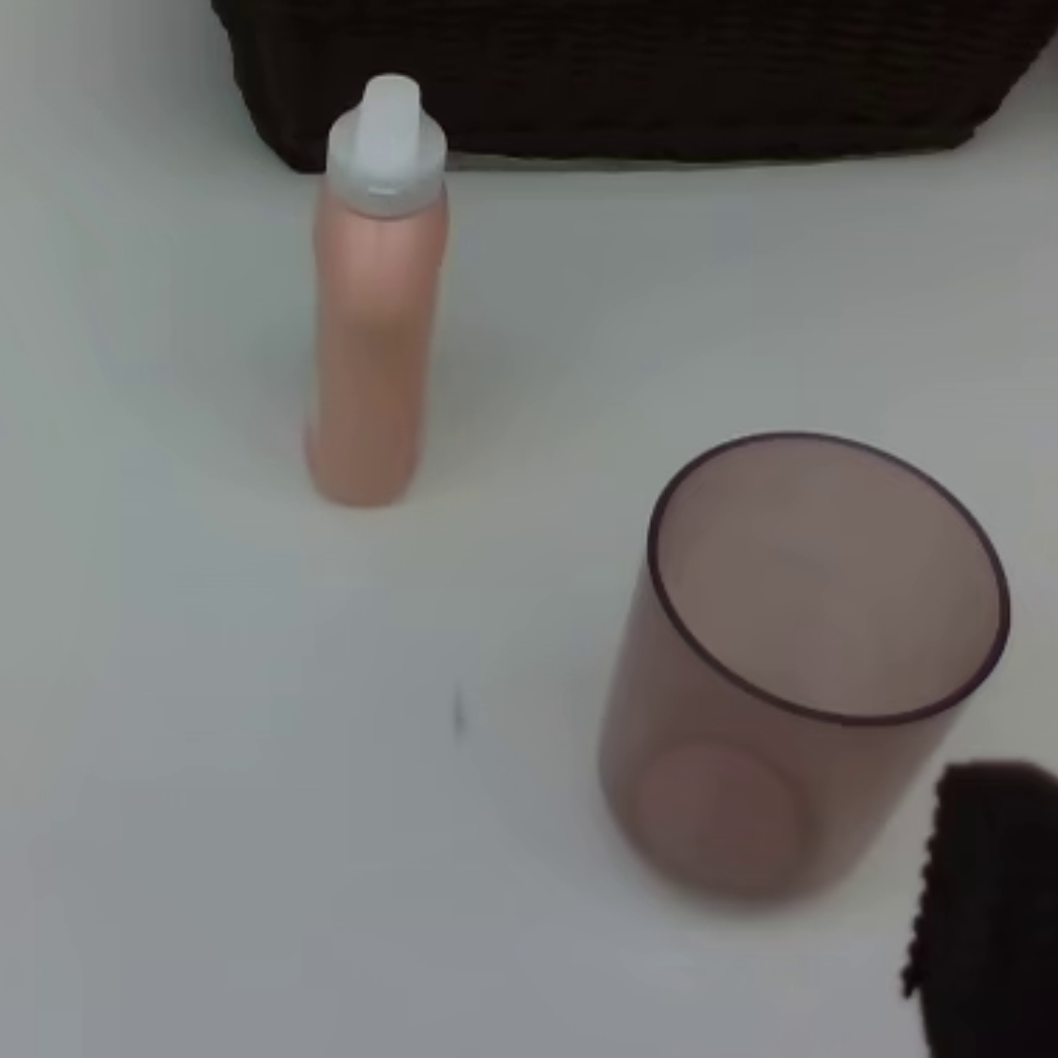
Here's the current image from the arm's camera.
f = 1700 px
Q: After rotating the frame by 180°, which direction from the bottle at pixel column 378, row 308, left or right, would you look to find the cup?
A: left
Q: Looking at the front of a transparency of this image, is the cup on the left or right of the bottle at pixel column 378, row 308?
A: right
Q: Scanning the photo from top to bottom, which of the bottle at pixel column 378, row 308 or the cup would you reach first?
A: the bottle
